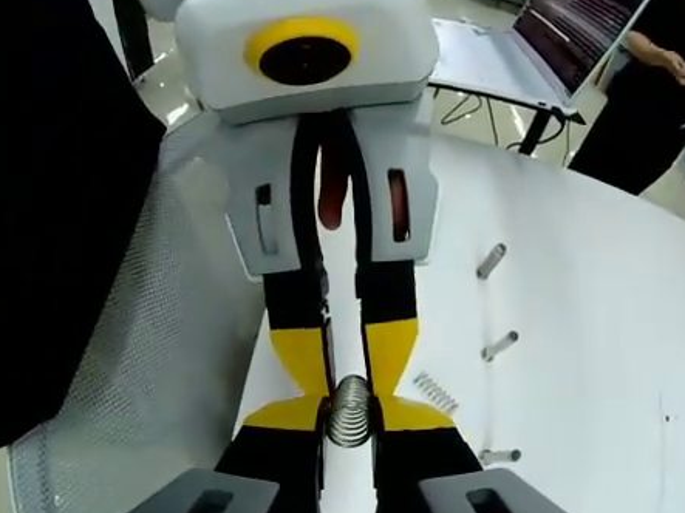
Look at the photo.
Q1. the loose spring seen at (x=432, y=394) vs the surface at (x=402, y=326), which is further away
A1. Probably the loose spring seen at (x=432, y=394).

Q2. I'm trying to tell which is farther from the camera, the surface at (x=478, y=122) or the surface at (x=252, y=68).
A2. My answer is the surface at (x=478, y=122).

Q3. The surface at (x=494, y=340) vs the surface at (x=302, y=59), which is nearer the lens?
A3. Should be the surface at (x=302, y=59).

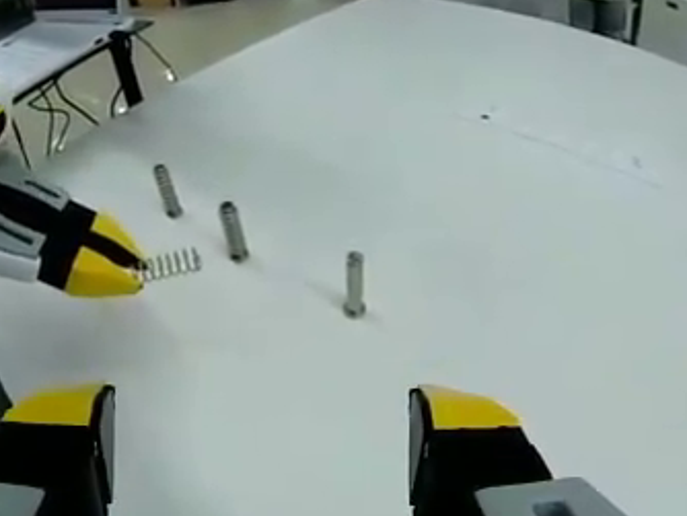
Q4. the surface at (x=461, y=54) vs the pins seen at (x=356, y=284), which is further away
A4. Probably the surface at (x=461, y=54).

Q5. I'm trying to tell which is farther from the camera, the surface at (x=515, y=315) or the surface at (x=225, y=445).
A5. My answer is the surface at (x=515, y=315).

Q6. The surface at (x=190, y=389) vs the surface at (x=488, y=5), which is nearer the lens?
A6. Should be the surface at (x=190, y=389).

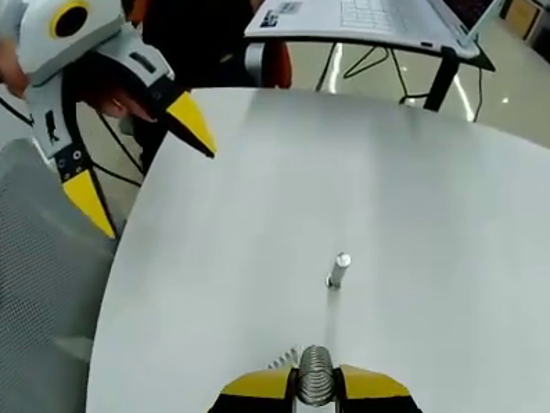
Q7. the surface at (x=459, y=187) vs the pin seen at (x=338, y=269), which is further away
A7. Probably the surface at (x=459, y=187).

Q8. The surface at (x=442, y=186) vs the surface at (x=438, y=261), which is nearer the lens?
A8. Should be the surface at (x=438, y=261).

